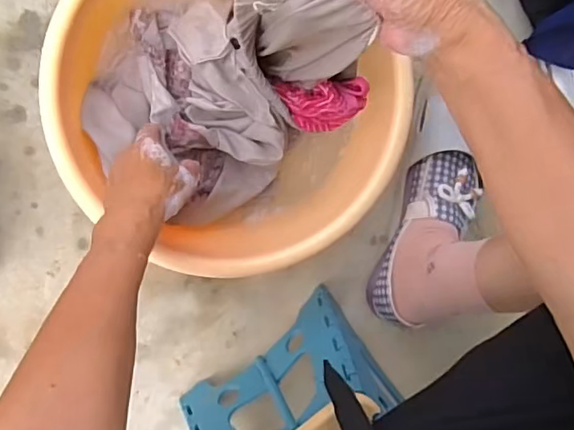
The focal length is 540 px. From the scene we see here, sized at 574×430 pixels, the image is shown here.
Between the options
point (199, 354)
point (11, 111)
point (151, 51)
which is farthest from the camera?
point (199, 354)

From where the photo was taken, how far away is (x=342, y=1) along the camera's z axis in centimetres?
36.5

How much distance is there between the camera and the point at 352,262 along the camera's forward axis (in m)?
0.717

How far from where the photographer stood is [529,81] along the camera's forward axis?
314 millimetres

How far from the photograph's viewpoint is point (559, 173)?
1.002ft

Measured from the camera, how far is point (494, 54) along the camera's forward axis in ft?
1.058

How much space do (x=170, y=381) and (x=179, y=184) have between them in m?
0.340

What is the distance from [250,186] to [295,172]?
0.206ft

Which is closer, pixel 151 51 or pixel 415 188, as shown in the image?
pixel 151 51

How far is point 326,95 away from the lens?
0.514 m

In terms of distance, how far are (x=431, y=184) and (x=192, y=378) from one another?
37.9cm

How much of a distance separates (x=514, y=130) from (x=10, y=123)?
552mm

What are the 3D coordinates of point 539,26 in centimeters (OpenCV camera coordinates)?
(30.1, -23.0, 66.8)

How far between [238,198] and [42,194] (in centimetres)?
24.3

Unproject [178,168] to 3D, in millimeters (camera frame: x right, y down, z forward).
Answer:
(-97, -42, 467)

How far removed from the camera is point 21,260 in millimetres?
648

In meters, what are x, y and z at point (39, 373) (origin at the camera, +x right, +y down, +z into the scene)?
(-0.138, 0.087, 0.297)

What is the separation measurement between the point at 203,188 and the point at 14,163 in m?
0.245

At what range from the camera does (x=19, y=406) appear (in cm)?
28.0

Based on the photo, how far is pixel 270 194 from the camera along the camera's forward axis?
0.646 m

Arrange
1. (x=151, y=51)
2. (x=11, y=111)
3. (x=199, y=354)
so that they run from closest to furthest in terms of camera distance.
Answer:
(x=151, y=51) < (x=11, y=111) < (x=199, y=354)
